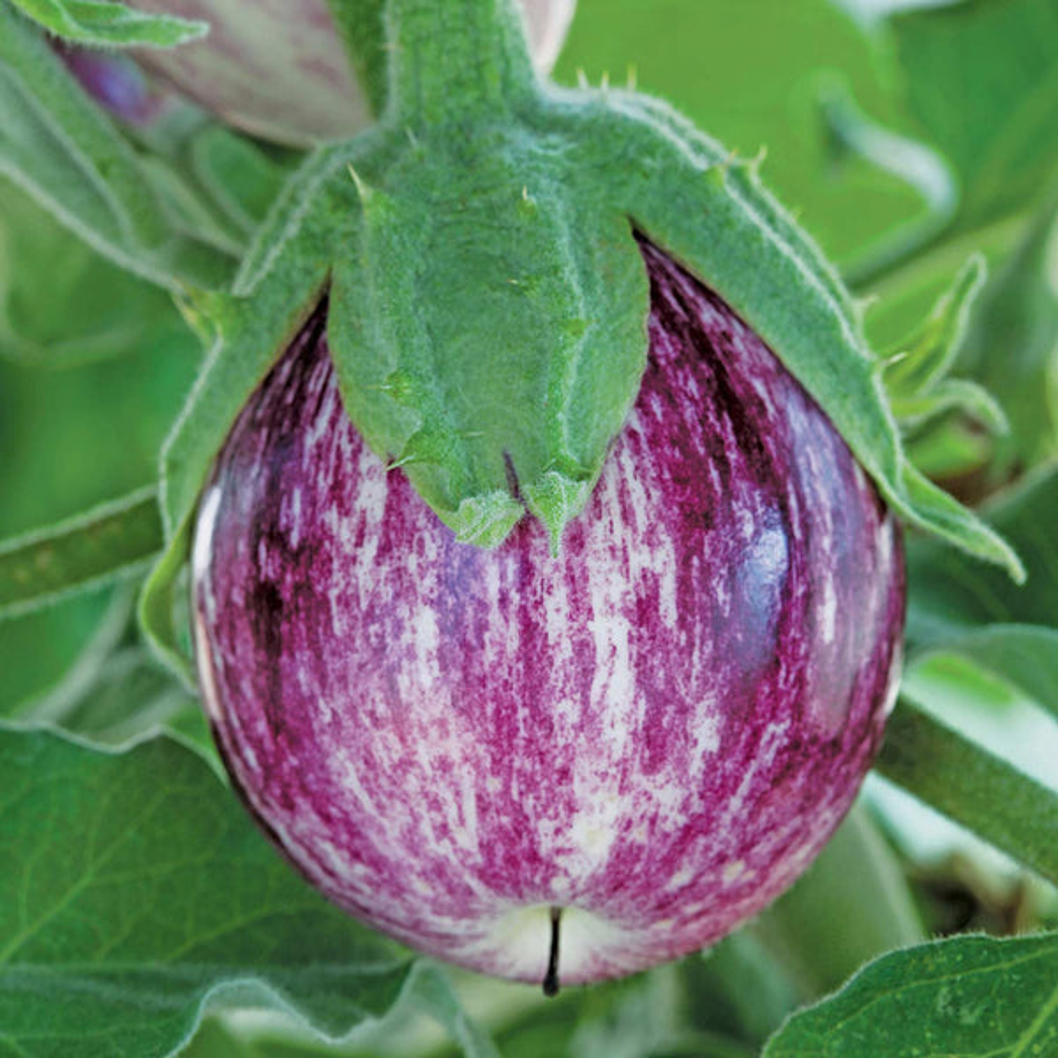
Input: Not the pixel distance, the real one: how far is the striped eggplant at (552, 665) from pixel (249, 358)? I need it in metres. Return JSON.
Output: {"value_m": 0.061}
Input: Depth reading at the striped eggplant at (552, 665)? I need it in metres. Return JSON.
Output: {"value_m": 0.379}
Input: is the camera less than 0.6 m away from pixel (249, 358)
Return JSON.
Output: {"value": true}
